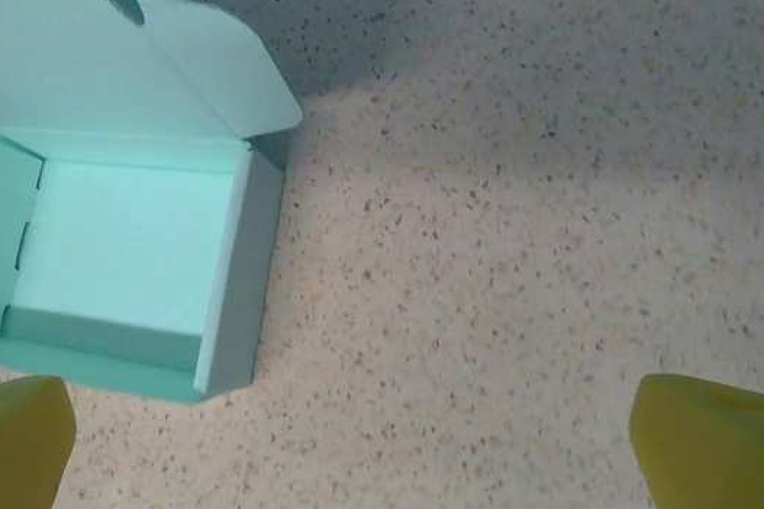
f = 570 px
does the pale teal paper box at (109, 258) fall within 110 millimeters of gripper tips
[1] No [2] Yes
1
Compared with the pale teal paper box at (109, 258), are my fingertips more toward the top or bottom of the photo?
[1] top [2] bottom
2
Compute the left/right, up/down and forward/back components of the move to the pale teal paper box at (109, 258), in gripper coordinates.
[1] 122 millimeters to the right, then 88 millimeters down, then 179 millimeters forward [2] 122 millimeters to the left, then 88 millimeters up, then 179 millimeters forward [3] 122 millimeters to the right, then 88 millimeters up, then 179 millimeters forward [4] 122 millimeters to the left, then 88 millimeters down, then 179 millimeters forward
4
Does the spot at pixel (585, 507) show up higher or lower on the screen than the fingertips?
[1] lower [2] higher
1
